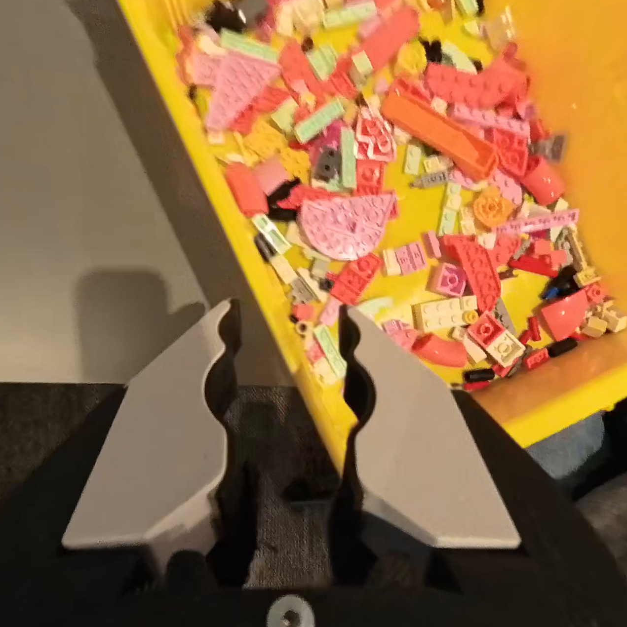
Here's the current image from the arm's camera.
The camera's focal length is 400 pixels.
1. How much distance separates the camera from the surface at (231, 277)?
Somewhere near 23.0 cm.
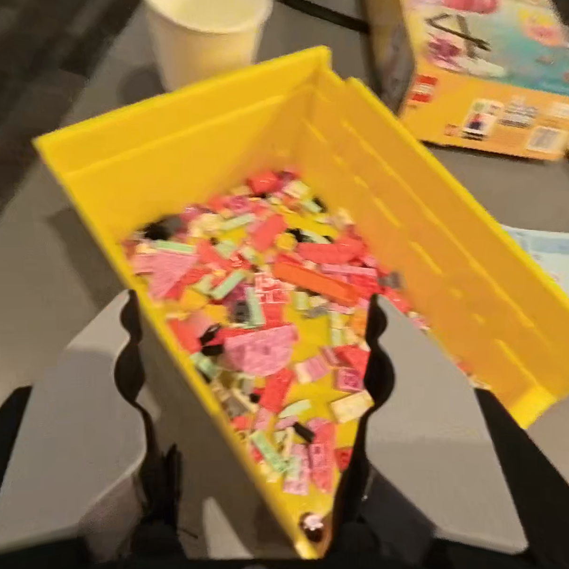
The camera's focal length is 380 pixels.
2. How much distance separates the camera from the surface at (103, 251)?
Somewhere near 29.7 cm.
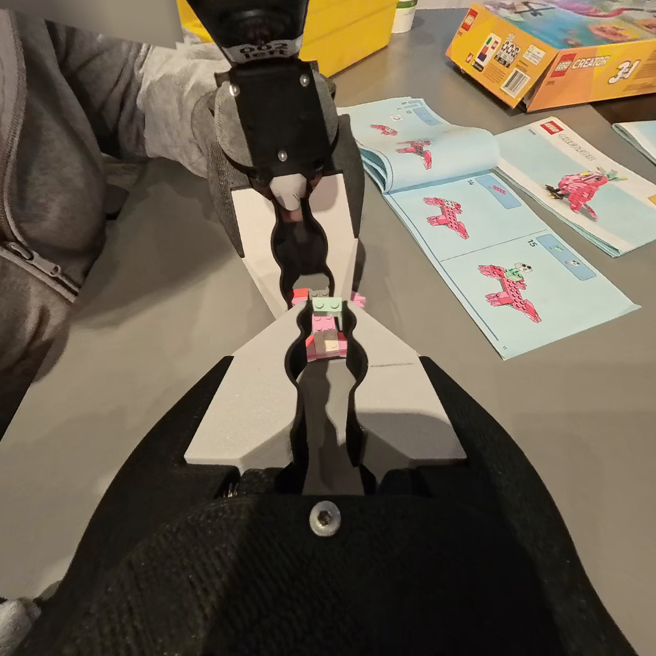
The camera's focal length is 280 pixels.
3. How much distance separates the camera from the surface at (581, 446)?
Somewhere near 16.6 cm.
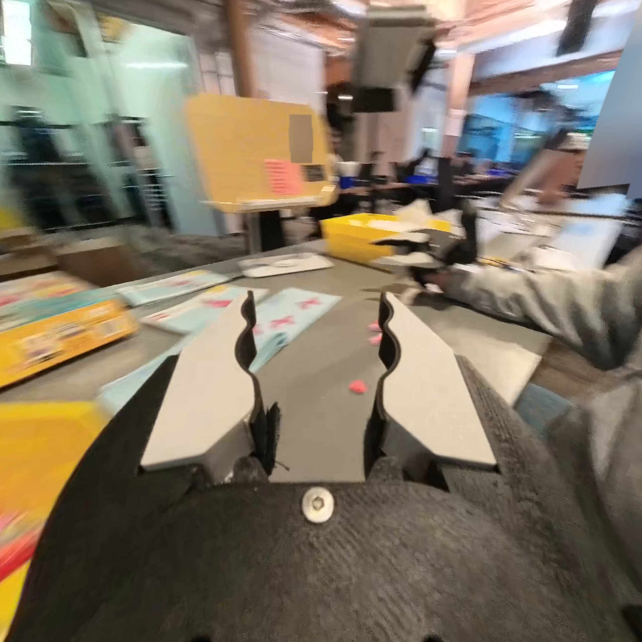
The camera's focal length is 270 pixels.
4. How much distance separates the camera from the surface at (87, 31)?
Somewhere near 309.2 cm.
